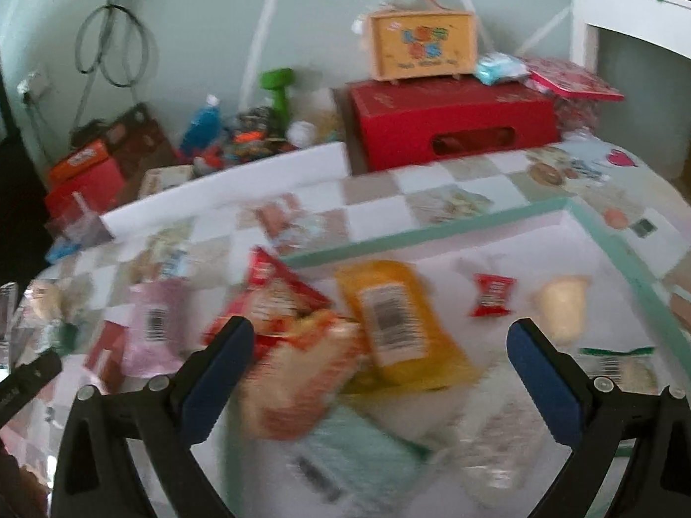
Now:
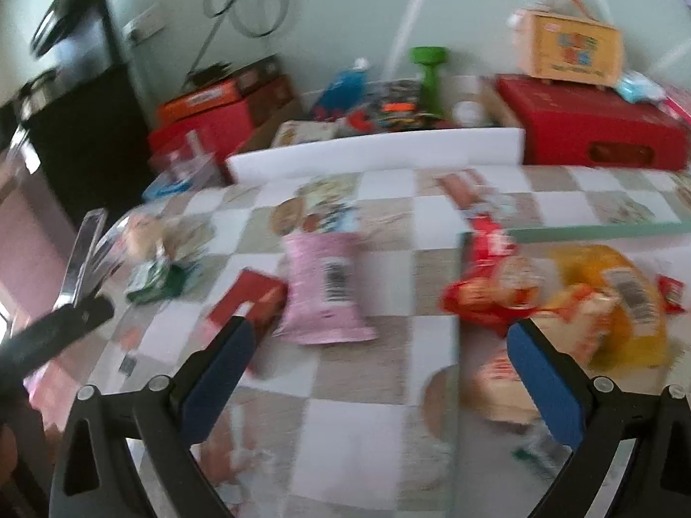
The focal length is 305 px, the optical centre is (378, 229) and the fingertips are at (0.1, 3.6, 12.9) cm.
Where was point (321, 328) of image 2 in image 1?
[149, 364]
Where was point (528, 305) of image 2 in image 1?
[288, 333]
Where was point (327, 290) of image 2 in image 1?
[148, 332]
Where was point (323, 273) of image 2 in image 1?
[146, 318]
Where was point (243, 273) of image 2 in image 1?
[106, 324]
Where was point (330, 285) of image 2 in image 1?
[150, 328]
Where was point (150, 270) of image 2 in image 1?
[51, 331]
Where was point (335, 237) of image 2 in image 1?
[157, 285]
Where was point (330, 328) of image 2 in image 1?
[155, 363]
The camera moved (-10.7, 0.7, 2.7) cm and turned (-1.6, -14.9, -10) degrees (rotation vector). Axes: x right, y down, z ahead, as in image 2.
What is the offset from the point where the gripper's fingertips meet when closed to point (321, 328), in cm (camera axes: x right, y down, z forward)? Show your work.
Same point in image 1: (149, 364)
Lens distortion: too large to triangulate
Estimated depth: about 18.7 cm
Right of the camera: about -3.7 cm
Down from the camera: about 6.4 cm
From the fingertips = (right, down, depth) - fingertips = (-3.7, 6.4, 18.7) - (0.1, 3.6, 12.9) = (-3.8, 2.8, 5.8) cm
Between the fingers? no
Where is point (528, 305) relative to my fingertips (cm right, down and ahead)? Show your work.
Same point in image 1: (288, 333)
Lens distortion: too large to triangulate
Estimated depth: about 16.1 cm
Right of the camera: about 8.9 cm
Down from the camera: about 4.5 cm
From the fingertips = (right, down, depth) - fingertips = (8.9, 4.5, 16.1) - (0.1, 3.6, 12.9) = (8.8, 0.9, 3.2) cm
Between the fingers? no
